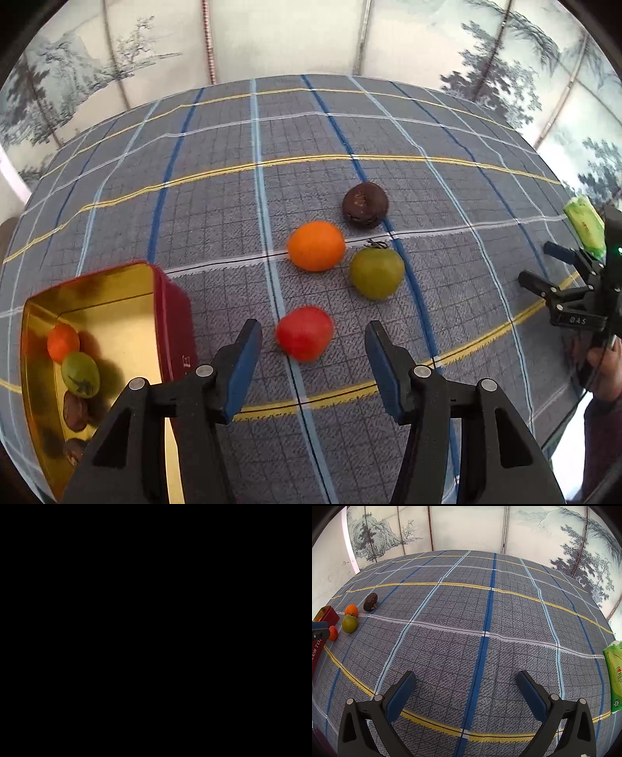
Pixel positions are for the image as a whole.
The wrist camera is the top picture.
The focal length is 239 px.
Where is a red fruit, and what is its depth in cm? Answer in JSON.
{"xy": [304, 338], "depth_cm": 12.6}
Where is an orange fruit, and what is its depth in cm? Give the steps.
Pixel: (316, 245)
Edge pixels: (289, 256), (344, 237)
Span in pixels = √((344 - 289)² + (256 - 237)²) = 58 px
True span ≈ 4.0 cm
Depth = focal length · true span / span in pixels = 239 · 4.0 / 58 = 16.5 cm
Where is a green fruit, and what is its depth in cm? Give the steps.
Pixel: (376, 273)
Edge pixels: (357, 251), (396, 290)
Span in pixels = √((396 - 357)² + (290 - 251)²) = 55 px
True span ≈ 3.7 cm
Depth = focal length · true span / span in pixels = 239 · 3.7 / 55 = 16.1 cm
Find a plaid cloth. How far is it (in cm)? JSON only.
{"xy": [218, 217], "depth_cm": 19.5}
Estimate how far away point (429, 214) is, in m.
0.215
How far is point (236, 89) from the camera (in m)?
0.341
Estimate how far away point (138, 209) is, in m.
0.195
